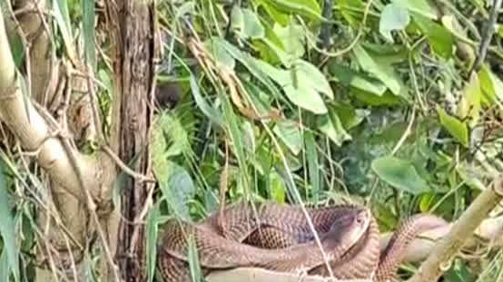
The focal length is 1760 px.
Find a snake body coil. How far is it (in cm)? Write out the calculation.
Pixel: (288, 243)
Edge pixels: (160, 246), (446, 224)
Apparent size = √((446 − 160)² + (246 − 224)²) = 287 px
Actual size ≈ 30.0 cm
Depth = focal length × actual size ÷ apparent size = 1760 × 30.0 ÷ 287 = 184.0 cm
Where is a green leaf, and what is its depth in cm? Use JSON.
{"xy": [0, 204], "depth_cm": 174.0}
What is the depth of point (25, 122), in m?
1.687
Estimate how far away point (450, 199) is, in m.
2.258
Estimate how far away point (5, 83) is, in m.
1.634
